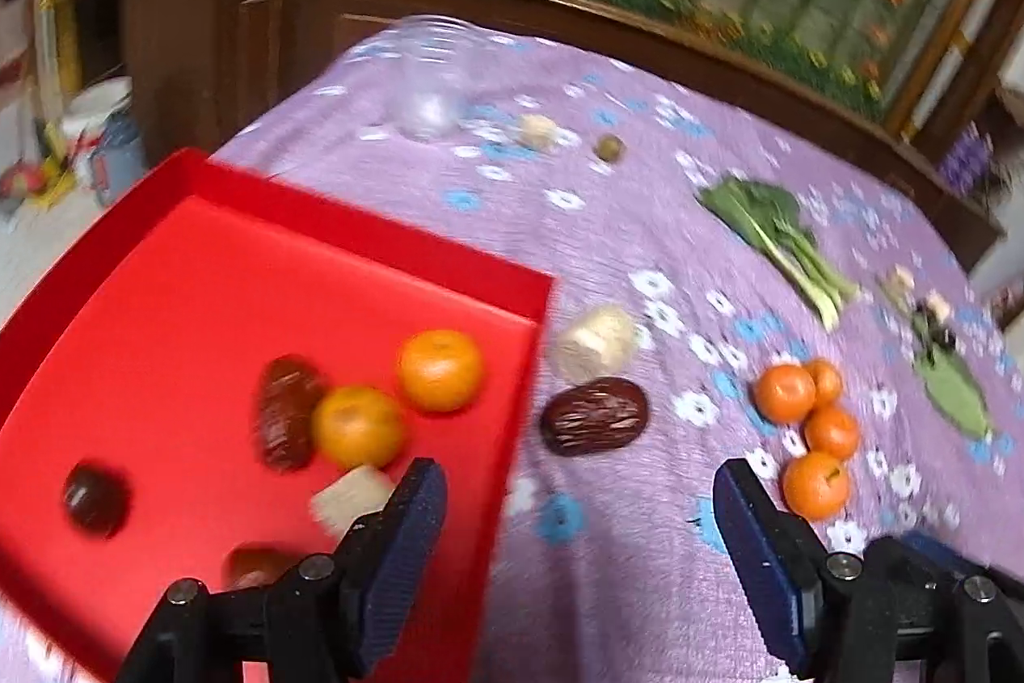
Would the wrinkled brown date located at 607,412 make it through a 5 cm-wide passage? yes
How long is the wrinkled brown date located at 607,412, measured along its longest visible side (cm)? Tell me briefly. That's around 4.9 cm.
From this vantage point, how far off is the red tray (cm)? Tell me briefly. I'd say 17.8 cm.
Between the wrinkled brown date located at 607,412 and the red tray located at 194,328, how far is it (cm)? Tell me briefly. About 19.5 cm apart.
